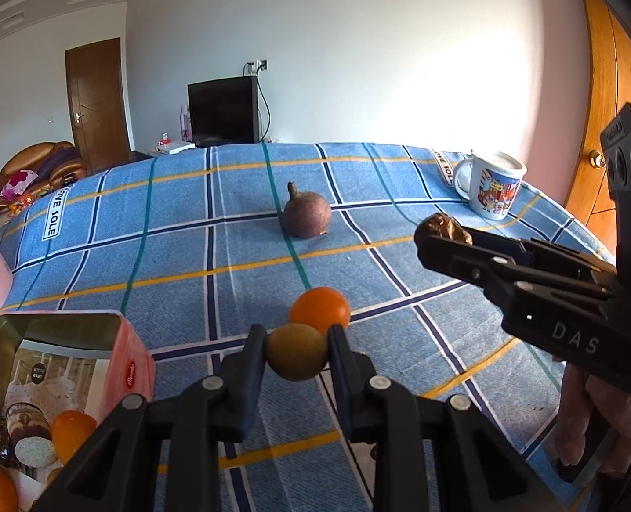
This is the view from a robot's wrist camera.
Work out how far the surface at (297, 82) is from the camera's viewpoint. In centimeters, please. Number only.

126.3

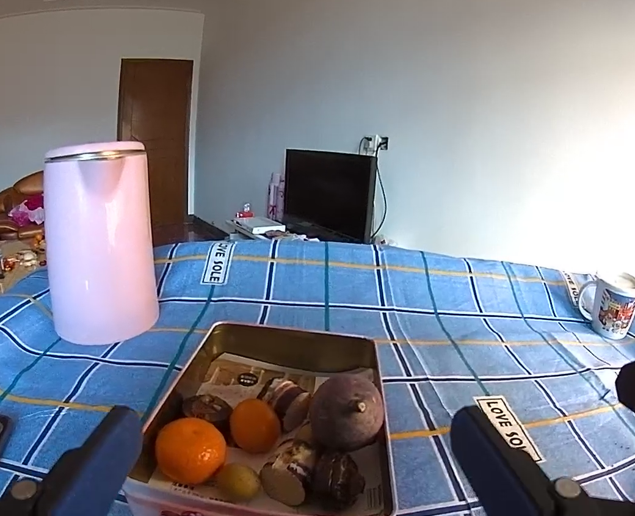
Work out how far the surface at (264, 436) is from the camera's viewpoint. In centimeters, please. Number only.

23.1

